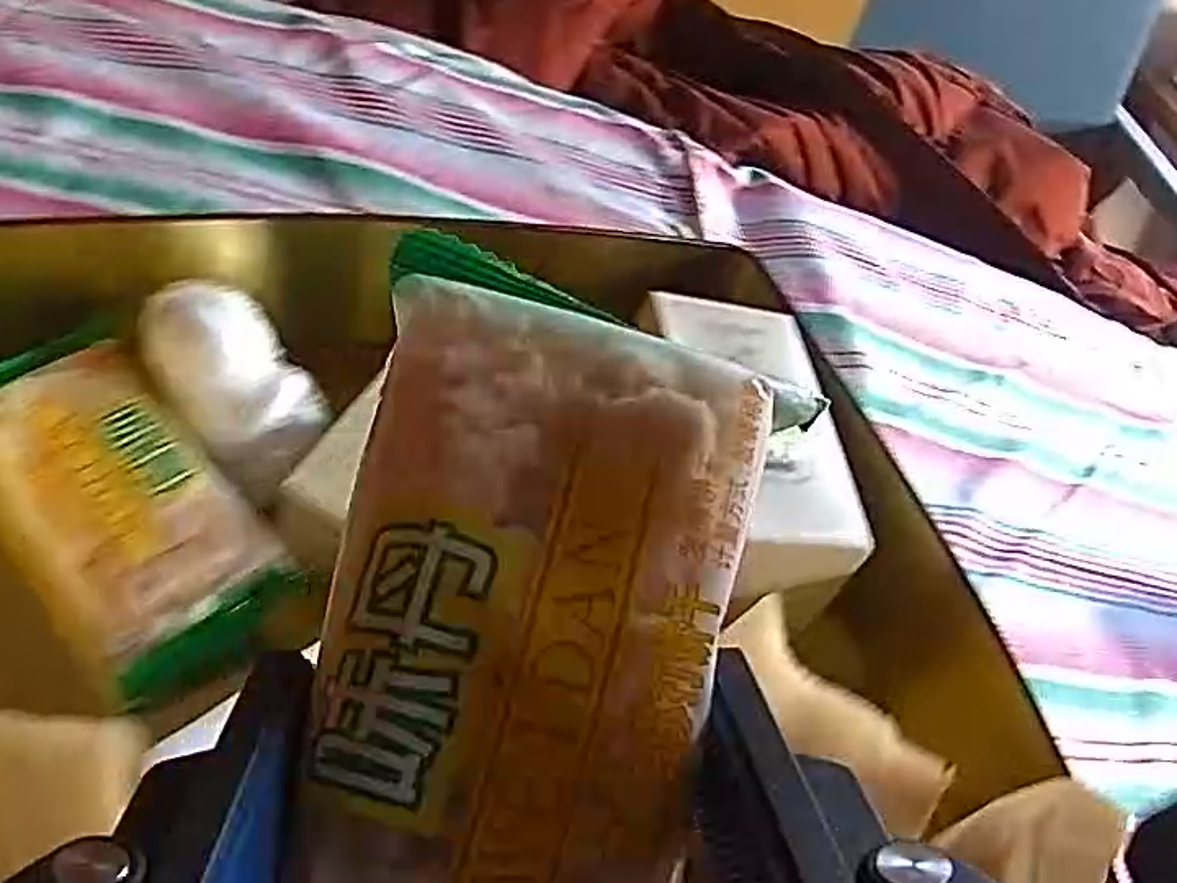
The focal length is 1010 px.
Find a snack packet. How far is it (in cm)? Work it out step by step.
Location: (551, 499)
Opposite edges: (315, 686), (690, 751)
Size in pixels = √((690 - 315)² + (751 - 686)²) = 381 px
Actual size ≈ 4.0 cm
Distance from the camera = focal length × actual size / size in pixels = 1010 × 4.0 / 381 = 10.6 cm
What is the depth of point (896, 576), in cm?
28.4
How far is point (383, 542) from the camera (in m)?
0.108
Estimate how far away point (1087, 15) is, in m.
0.954
